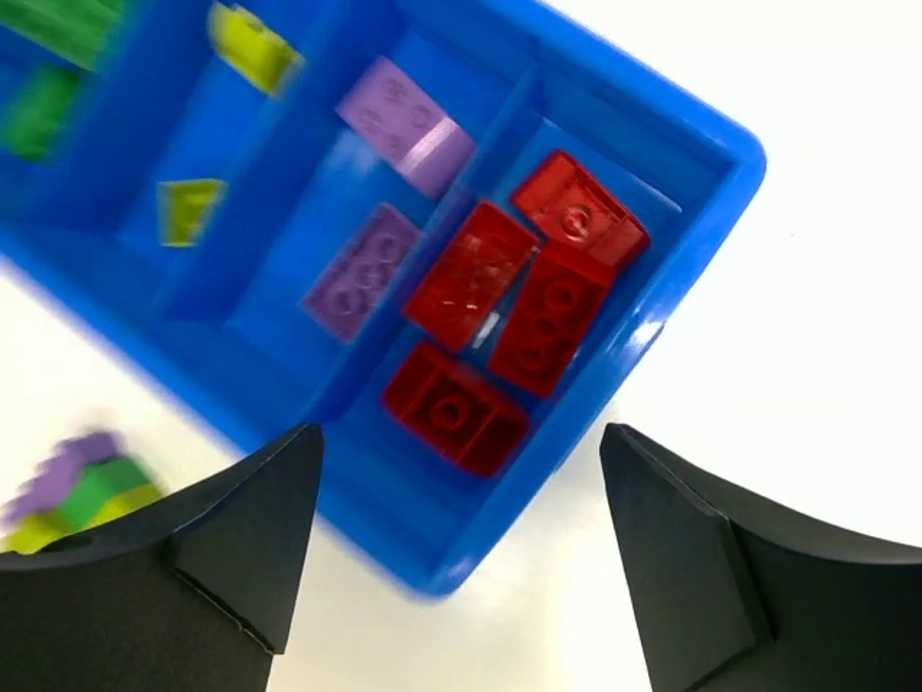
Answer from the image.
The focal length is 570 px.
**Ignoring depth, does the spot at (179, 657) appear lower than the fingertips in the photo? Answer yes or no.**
Yes.

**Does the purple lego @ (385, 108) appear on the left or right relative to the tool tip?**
Left.

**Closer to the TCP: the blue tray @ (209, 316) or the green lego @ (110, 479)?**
Should be the blue tray.

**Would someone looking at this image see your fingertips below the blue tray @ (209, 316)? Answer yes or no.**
Yes.

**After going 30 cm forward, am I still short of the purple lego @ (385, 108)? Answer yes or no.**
no

